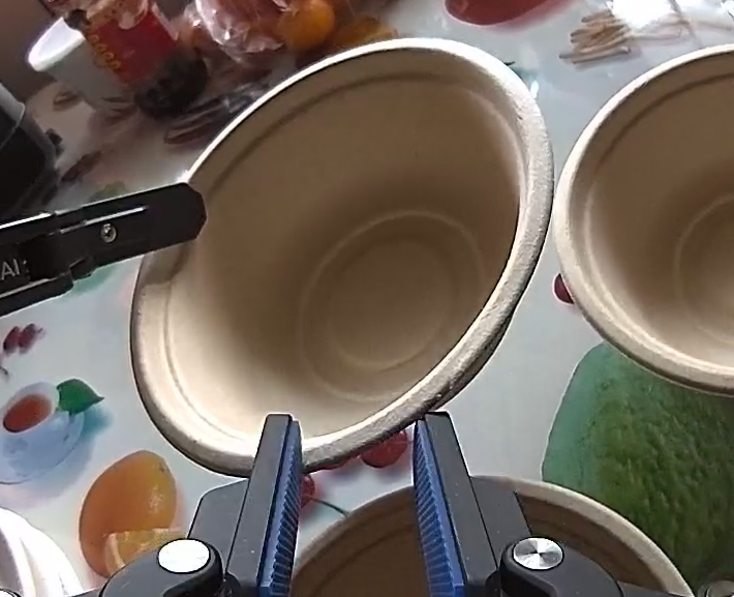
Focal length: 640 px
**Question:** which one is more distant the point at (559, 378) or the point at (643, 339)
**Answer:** the point at (559, 378)

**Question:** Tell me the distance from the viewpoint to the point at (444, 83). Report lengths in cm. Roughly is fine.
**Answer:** 18cm

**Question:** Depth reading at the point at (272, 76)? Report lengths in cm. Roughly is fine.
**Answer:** 44cm

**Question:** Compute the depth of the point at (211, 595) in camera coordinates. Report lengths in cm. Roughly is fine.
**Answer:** 8cm

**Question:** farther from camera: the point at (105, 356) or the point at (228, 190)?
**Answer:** the point at (105, 356)

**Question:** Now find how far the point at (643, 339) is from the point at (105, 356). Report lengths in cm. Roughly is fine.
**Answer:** 29cm

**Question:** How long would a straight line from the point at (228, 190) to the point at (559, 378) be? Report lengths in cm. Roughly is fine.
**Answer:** 13cm

